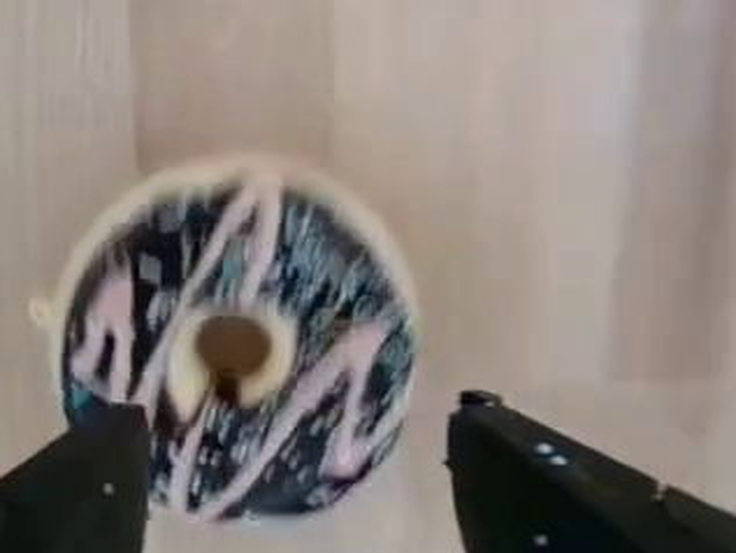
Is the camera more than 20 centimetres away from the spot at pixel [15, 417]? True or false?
false
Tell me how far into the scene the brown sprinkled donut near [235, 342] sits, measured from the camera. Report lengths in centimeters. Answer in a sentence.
The z-distance from the camera to the brown sprinkled donut near [235, 342] is 15.1 centimetres.
